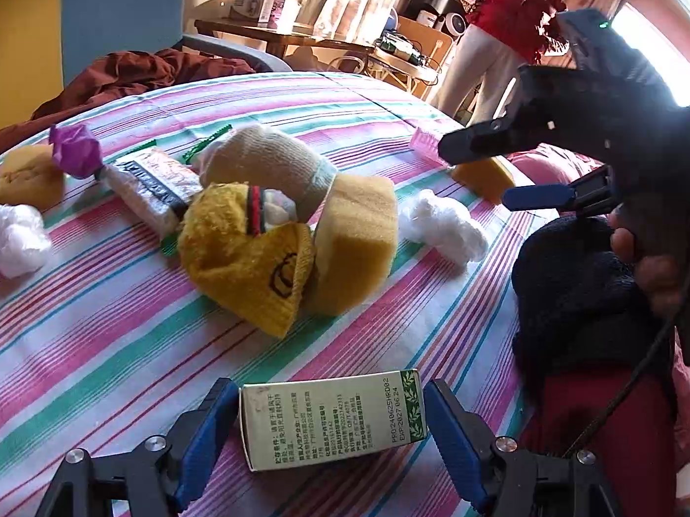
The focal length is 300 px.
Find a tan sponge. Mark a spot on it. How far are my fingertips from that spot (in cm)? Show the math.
Where the fingertips would meet: pixel (329, 379), depth ~ 13.1 cm
Tan sponge: pixel (357, 226), depth ~ 13.4 cm
Ahead = object depth - fingertip depth = 13.4 - 13.1 = 0.3 cm
Right of the fingertips ~ 1.3 cm
Down from the fingertips ~ -6.9 cm
Straight-line distance = sqrt(ahead**2 + right**2 + down**2) = sqrt(0.3**2 + 1.3**2 + (-6.9)**2) = 7.0 cm
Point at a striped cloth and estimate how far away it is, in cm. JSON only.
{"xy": [91, 350], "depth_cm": 11.5}
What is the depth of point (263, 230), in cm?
13.7
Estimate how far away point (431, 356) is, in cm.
17.2
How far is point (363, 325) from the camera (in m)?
0.172
